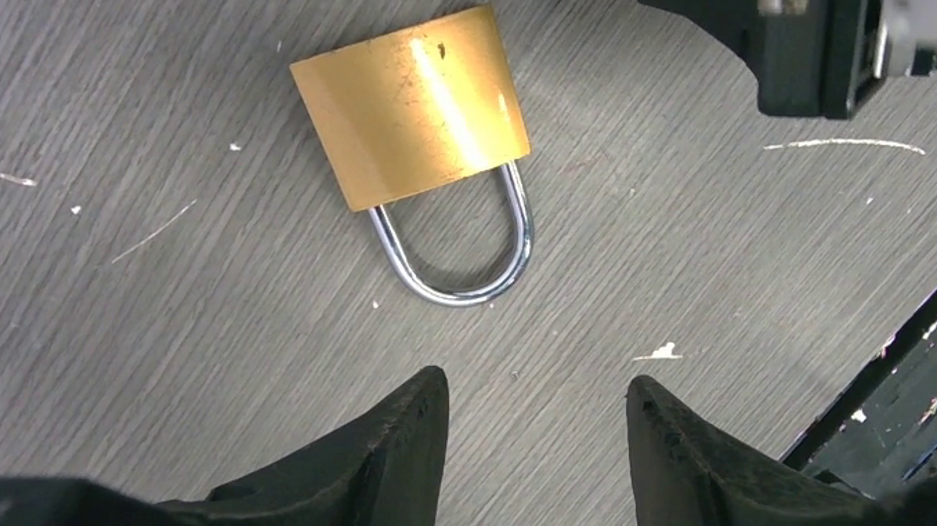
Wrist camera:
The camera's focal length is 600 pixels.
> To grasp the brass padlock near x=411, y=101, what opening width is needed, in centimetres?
It measures about 6.5 centimetres.
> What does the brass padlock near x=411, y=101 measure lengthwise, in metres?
0.097 metres end to end.
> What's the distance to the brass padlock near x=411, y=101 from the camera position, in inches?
That's 7.5 inches.
